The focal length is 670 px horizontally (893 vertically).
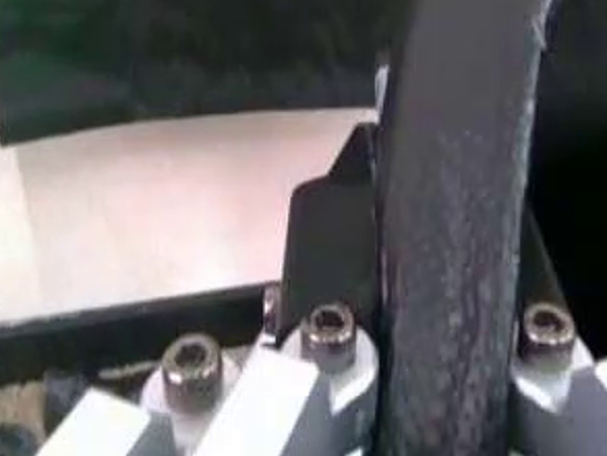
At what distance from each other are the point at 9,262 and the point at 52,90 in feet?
0.501

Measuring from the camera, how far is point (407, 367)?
89mm

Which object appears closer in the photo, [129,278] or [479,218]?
[479,218]

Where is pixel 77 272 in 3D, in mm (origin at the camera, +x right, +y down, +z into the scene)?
(-179, 26, 549)

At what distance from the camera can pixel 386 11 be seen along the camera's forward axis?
1.525ft

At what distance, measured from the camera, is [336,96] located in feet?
1.586

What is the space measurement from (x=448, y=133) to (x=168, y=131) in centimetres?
43.3

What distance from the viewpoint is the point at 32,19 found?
15.57 inches

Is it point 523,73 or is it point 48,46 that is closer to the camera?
point 523,73

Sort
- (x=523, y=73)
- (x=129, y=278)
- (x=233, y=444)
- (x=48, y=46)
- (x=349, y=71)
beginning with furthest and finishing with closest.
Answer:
(x=129, y=278)
(x=349, y=71)
(x=48, y=46)
(x=523, y=73)
(x=233, y=444)

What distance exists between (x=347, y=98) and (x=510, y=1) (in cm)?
39.5

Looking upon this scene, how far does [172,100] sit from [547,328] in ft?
1.276

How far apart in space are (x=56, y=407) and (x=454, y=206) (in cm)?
52.5

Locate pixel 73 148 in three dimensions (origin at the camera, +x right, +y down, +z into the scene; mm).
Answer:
(-164, -44, 491)

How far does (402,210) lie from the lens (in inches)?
3.77

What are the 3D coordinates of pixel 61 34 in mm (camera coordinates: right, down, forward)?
(-144, -87, 404)

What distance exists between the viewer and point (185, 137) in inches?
20.23

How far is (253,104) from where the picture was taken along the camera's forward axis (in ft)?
1.539

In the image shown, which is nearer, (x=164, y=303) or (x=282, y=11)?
(x=282, y=11)

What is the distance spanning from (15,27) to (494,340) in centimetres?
37.6

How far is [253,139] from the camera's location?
0.533 meters

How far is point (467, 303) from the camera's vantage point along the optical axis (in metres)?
0.087

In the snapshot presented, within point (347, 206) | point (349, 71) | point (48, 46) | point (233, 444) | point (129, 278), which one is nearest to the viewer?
point (233, 444)
